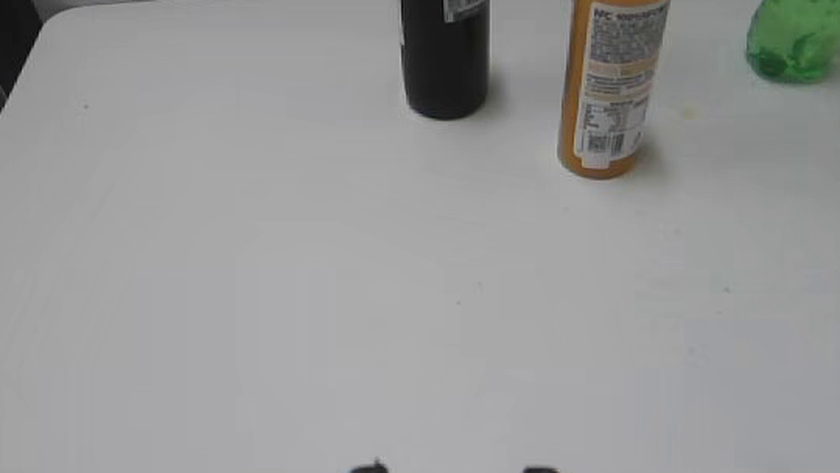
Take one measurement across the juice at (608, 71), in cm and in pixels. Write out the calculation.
Real span: about 4.8 cm
Edge pixels: (566, 67), (653, 76)
Apparent span = sqrt((653 - 566)^2 + (76 - 67)^2) = 87 px
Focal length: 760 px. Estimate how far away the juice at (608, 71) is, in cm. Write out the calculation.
Distance from the camera = focal length * real span / apparent span = 760 * 4.8 / 87 = 41.9 cm
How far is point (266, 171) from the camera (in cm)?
50.2
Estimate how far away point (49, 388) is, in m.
0.404
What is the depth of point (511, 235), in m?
0.457
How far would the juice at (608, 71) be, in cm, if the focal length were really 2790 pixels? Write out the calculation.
Distance from the camera = focal length * real span / apparent span = 2790 * 4.8 / 87 = 153.9 cm
